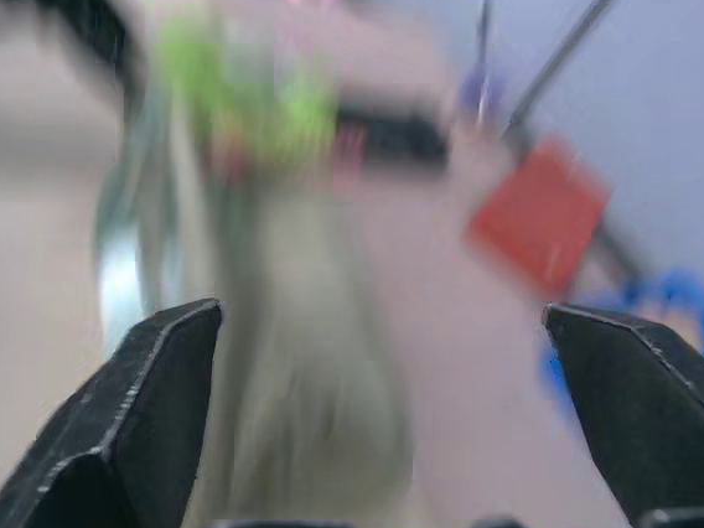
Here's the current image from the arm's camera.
[INFO] range pixel (189, 335) to pixel (570, 322) (centimeters): 7.2
[INFO] pixel (488, 268) distance to camera (centimeters): 48.5
[INFO] farther item, pixel (638, 387) vs pixel (451, 113): pixel (451, 113)
[INFO] pixel (586, 341)–pixel (488, 268) distance (centimeters): 40.5
[INFO] closer one (pixel (378, 160), pixel (586, 341)): pixel (586, 341)
[INFO] pixel (189, 335) depth (from camera) (centimeters): 8.2
[INFO] distance camera to pixel (570, 322) (centimeters): 9.7
[INFO] est. distance pixel (638, 387) to pixel (378, 160) (centimeters): 46.5
